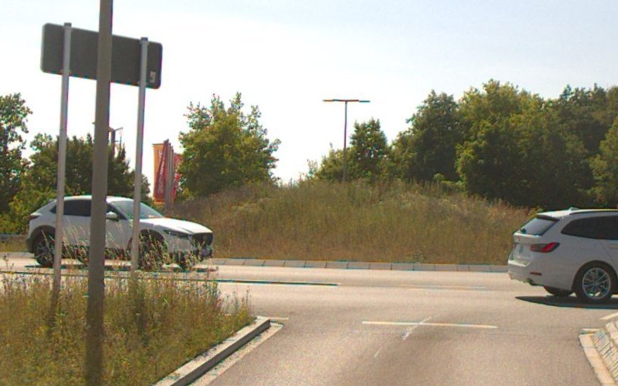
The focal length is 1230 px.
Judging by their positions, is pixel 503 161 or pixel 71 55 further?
pixel 503 161

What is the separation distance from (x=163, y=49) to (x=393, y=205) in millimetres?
23850

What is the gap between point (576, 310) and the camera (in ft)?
56.9

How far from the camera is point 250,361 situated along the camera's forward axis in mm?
11125

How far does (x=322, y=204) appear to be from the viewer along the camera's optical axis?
3978 centimetres

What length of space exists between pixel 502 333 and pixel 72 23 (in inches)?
228

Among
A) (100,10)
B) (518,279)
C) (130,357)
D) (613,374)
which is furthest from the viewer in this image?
(518,279)

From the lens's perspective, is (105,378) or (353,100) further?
(353,100)

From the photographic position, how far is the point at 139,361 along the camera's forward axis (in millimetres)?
9468

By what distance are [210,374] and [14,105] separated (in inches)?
2641

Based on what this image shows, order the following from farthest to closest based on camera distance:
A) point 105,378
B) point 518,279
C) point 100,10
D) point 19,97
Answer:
point 19,97
point 518,279
point 100,10
point 105,378

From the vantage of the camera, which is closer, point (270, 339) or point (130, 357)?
point (130, 357)

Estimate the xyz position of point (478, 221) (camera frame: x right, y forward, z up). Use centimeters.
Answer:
(509, 3676, -83)

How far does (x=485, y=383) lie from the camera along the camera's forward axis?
10.1 m

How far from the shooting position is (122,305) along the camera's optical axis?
39.0 ft

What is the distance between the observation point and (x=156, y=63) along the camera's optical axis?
551 inches

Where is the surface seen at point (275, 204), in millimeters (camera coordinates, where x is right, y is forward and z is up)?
(-1070, 39784, -346)

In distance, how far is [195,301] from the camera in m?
12.2

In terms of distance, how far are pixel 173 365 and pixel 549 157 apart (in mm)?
71672

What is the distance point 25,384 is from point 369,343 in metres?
5.47

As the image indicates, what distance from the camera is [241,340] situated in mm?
12012

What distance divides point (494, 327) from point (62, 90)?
5592 mm

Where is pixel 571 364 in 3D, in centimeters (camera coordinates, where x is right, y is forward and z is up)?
(245, 1146, -153)
